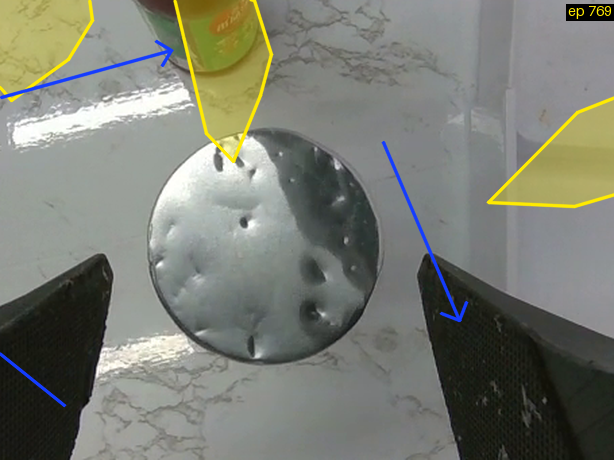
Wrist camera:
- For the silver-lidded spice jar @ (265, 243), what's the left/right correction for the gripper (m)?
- Right 0.001 meters.
